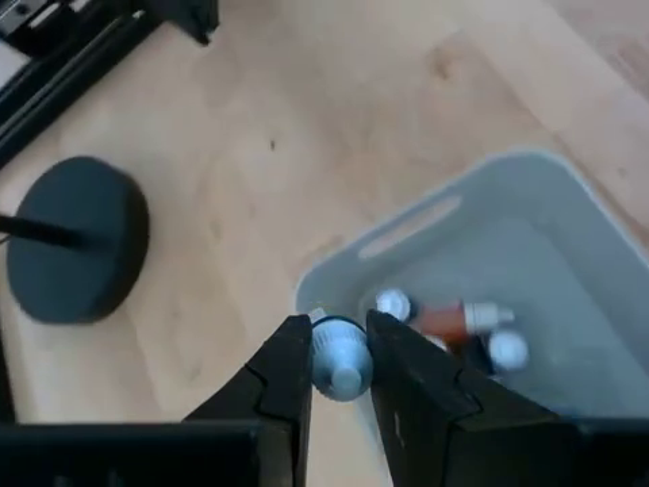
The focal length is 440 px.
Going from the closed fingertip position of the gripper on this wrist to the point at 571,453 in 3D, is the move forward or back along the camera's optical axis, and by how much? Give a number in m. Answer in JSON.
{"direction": "back", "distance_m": 0.071}

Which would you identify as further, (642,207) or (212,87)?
(212,87)

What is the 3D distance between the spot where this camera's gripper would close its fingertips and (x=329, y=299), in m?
0.133

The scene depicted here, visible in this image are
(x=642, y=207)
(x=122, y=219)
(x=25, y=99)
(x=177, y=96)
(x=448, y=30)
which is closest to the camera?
(x=642, y=207)

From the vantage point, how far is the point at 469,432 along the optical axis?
2.23 inches

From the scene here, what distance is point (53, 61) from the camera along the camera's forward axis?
16.65 inches

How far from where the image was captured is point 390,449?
3.42 inches

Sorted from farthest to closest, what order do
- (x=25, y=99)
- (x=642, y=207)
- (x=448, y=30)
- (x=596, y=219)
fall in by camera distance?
(x=25, y=99)
(x=448, y=30)
(x=642, y=207)
(x=596, y=219)

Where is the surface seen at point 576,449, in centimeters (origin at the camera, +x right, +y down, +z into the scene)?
(2.2, 1.8, 3.9)

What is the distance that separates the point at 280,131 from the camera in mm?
336

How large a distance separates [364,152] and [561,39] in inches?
5.32

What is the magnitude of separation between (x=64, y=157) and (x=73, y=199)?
0.084m

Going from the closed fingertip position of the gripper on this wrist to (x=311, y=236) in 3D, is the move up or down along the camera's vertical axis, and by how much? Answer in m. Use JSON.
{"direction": "up", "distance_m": 0.026}

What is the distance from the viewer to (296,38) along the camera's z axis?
34.7 cm

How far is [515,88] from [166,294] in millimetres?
288

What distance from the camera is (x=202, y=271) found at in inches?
13.26

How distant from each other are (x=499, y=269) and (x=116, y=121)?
14.08 inches

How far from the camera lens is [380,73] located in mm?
315

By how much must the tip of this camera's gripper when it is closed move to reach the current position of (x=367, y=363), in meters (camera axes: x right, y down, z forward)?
(0.007, 0.005, -0.016)

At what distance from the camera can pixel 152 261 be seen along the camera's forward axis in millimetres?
357

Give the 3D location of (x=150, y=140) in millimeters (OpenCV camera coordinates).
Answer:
(-156, -93, 384)

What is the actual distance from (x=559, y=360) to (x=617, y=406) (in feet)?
0.107

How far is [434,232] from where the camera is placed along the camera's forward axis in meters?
0.267

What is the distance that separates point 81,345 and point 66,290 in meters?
0.053

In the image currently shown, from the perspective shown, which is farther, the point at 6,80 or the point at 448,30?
the point at 6,80

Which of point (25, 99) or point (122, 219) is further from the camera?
point (25, 99)

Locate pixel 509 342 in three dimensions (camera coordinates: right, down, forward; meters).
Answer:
(0.088, 0.048, 0.215)
